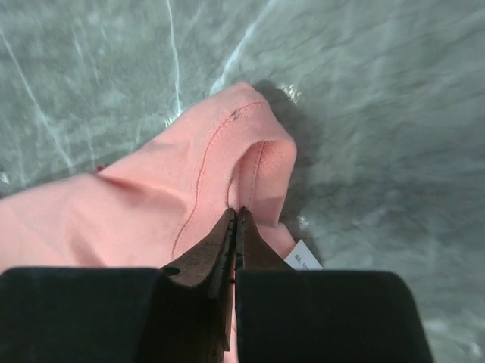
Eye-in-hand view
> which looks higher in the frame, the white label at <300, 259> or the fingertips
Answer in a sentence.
In the frame, the fingertips appear higher than the white label at <300, 259>.
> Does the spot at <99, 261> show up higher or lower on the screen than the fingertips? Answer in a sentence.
The spot at <99, 261> is lower in the image.
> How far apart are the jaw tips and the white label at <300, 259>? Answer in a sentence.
Measured at the fingertips, my distance to the white label at <300, 259> is 1.7in.
